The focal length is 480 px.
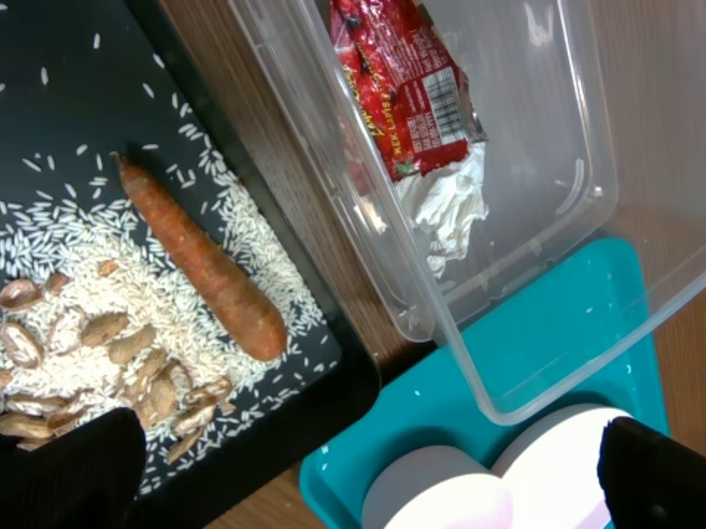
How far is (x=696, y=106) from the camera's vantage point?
0.244 metres

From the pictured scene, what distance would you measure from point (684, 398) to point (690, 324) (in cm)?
9.8

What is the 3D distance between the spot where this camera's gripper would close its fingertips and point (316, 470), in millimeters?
260

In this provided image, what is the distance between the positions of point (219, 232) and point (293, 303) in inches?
2.38

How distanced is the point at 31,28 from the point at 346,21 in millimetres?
130

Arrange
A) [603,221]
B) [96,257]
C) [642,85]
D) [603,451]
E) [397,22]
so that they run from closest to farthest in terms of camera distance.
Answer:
1. [603,451]
2. [397,22]
3. [96,257]
4. [642,85]
5. [603,221]

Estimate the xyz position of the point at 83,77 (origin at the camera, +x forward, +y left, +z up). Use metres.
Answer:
(0.211, 0.117, 0.082)

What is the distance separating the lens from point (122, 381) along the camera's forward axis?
0.257 metres

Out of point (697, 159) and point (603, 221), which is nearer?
point (697, 159)

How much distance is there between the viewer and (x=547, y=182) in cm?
32.0

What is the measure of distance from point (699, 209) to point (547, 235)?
9.2cm

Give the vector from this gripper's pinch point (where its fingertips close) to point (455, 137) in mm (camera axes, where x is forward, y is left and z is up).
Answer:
(133, -46, 95)

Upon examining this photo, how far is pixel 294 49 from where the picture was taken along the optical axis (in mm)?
227

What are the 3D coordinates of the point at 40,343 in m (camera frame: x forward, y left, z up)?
(0.239, 0.153, -0.039)

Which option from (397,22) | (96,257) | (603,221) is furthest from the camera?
(603,221)

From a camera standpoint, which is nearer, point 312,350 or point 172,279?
point 172,279

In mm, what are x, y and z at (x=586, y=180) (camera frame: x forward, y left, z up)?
(330, -165, 60)

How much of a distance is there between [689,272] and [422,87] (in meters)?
0.184

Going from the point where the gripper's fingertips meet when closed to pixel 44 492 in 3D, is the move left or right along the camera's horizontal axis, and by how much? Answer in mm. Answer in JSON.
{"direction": "left", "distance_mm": 47}

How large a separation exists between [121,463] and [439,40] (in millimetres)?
210

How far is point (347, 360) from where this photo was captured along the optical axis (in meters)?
0.310

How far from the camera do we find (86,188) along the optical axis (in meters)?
0.226

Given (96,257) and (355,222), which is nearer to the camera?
(96,257)

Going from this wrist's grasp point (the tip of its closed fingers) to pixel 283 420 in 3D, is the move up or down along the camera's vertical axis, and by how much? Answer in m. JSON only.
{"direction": "down", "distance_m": 0.065}

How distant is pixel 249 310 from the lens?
0.249m

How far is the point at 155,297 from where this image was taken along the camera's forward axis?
0.252 m

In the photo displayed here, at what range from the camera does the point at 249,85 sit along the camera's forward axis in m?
0.238
